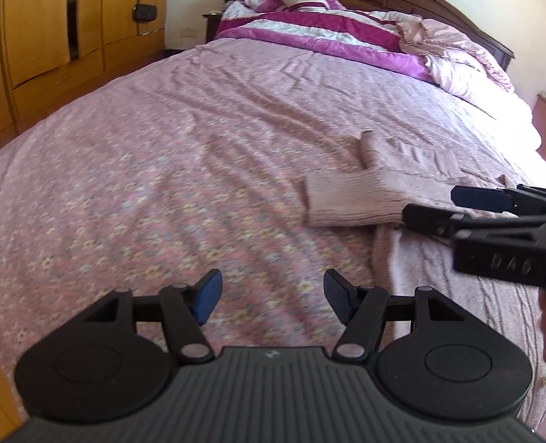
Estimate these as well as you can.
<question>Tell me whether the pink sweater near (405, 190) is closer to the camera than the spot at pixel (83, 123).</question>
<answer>Yes.</answer>
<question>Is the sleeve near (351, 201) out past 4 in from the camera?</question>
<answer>Yes.</answer>
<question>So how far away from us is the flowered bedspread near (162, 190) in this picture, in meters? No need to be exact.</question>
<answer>I'd say 0.23 m.</answer>
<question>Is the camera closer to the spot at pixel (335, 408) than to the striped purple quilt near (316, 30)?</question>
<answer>Yes.</answer>
